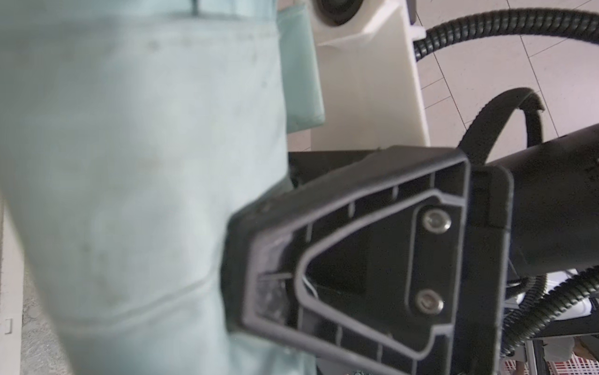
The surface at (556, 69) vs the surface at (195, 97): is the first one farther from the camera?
Yep

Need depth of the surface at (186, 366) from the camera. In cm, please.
5.0 cm

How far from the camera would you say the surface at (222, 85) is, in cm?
4.9 cm

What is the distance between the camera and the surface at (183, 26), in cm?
4.3 cm

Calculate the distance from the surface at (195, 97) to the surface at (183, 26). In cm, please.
0.9 cm

